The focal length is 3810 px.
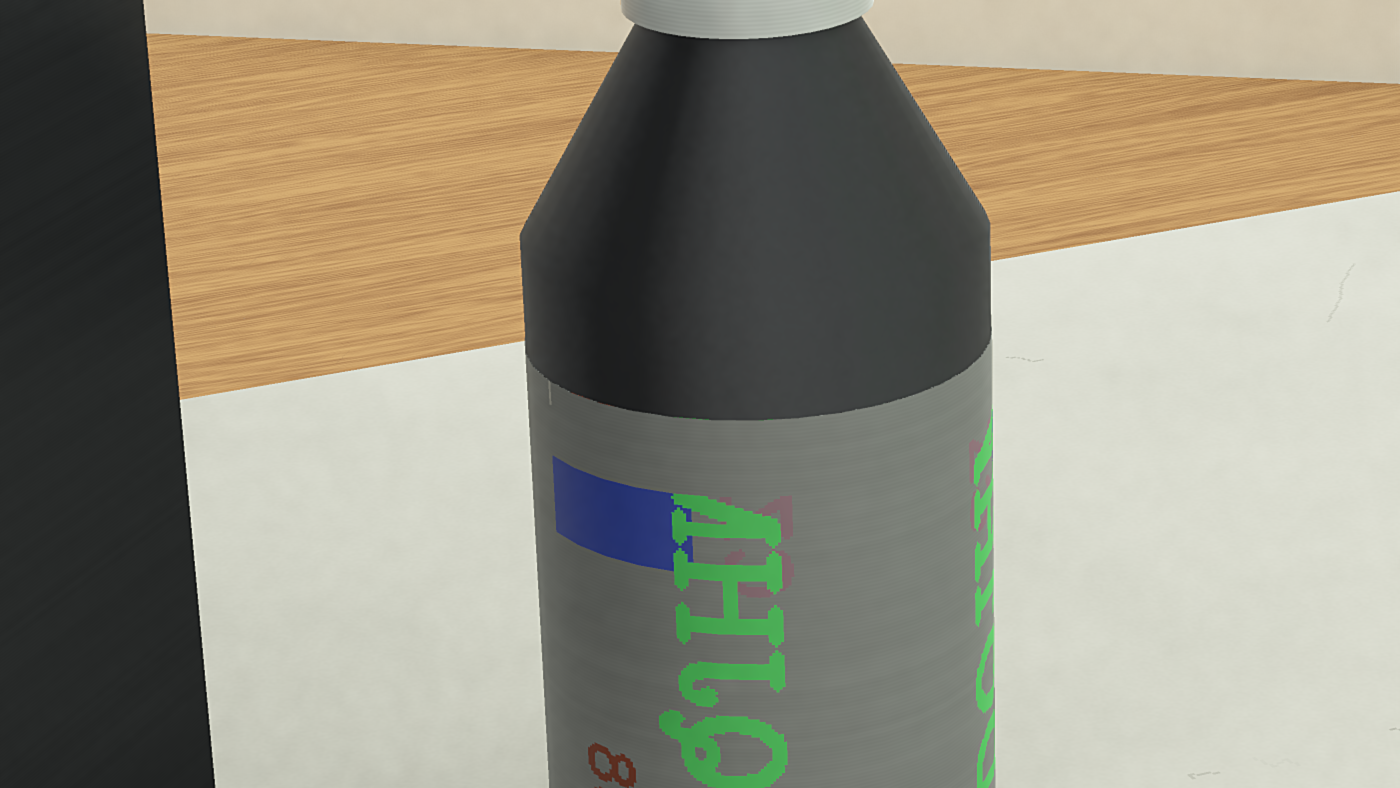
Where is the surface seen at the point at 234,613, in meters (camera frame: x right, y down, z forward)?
(-0.072, 0.034, 0.589)

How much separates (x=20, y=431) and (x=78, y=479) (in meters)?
0.014

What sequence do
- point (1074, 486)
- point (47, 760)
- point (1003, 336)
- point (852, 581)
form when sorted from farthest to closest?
point (1003, 336)
point (1074, 486)
point (852, 581)
point (47, 760)

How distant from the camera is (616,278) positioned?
17.36 inches

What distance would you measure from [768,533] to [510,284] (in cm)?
224.7

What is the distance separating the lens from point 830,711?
0.455 m

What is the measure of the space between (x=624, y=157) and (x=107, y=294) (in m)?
0.063

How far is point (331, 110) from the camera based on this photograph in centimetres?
308.6

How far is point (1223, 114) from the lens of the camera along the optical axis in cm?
299.4

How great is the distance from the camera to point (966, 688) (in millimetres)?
468

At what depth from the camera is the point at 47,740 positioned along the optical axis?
0.421m

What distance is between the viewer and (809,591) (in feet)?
1.472

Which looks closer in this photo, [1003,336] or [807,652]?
[807,652]

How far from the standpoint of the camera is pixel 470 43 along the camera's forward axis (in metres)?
3.243

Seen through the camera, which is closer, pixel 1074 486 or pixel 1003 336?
pixel 1074 486

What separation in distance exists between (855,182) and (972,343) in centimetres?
2.7

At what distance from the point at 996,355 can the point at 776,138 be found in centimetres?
24.7

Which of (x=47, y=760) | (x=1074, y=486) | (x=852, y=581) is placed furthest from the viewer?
(x=1074, y=486)

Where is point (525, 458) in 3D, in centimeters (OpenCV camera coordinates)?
(-2.9, 1.1, 64.3)

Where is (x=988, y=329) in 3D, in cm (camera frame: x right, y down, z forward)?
(3.5, -0.8, 46.0)

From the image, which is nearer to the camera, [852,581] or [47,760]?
[47,760]

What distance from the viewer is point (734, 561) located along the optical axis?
1.467 ft

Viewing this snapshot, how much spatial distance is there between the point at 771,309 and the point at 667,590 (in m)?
0.038
